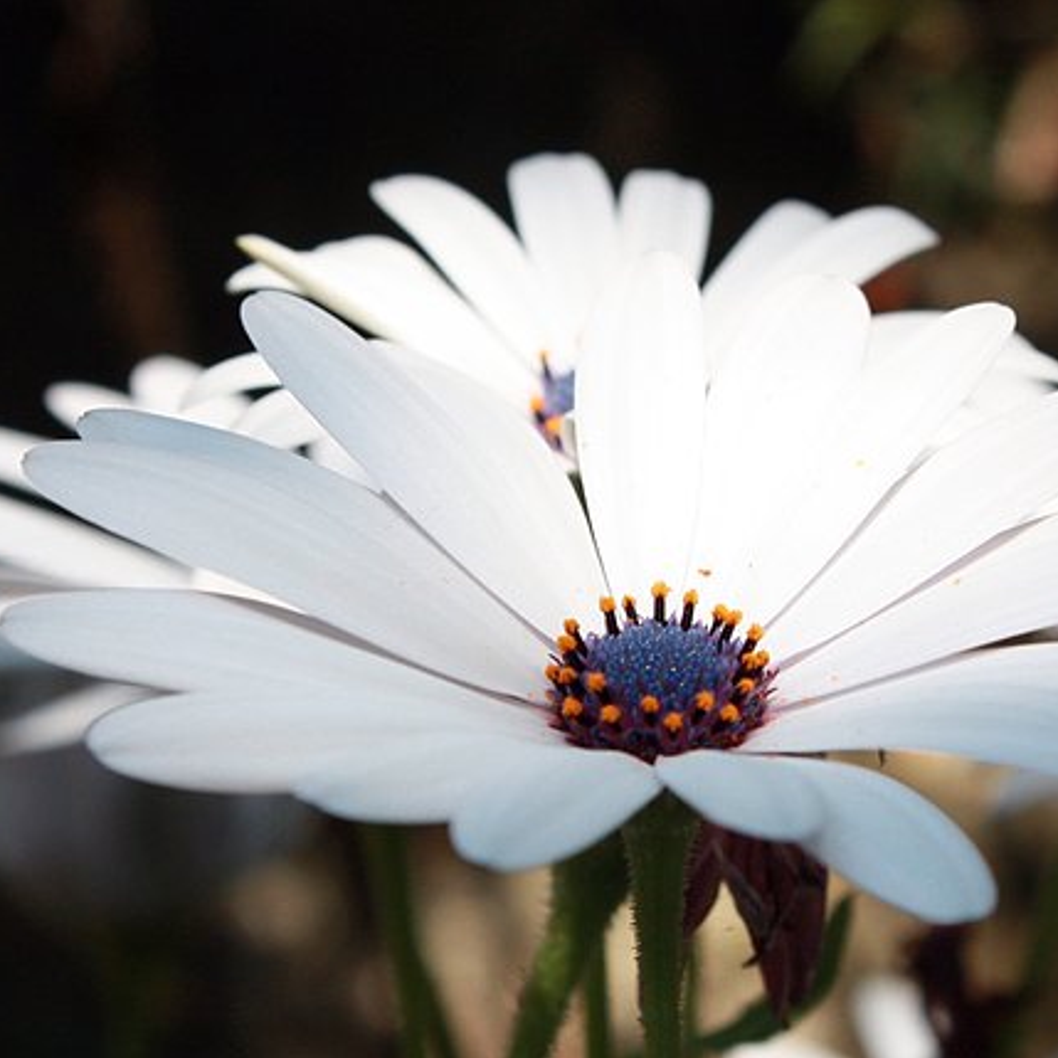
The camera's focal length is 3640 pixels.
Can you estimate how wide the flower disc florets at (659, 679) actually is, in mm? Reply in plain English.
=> The true width of the flower disc florets at (659, 679) is 12 millimetres.
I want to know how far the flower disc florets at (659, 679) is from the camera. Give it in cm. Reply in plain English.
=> The camera is separated from the flower disc florets at (659, 679) by 19.4 centimetres.
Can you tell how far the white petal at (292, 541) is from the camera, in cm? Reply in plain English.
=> Along the camera's viewing axis, the white petal at (292, 541) is 18.1 centimetres out.
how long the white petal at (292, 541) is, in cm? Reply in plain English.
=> The estimate for the length of the white petal at (292, 541) is 2.7 centimetres.
